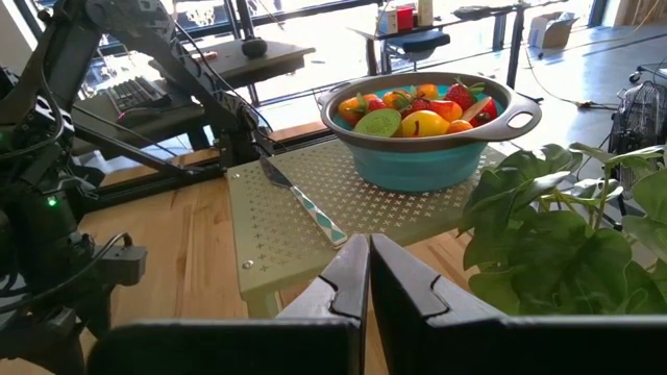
**Question:** If objects in the photo were listed from top to bottom, which of the fruit at (422, 124) or the plant would come earlier?
**Answer:** The fruit

**Question:** If the robot turned its wrist camera as little as possible so that the plant just slipped out of view, would it turn left or right?
**Answer:** Left

**Question:** In a mirror-image copy of the picture, is the plant farther right than the fruit at (422, 124)?
**Answer:** No

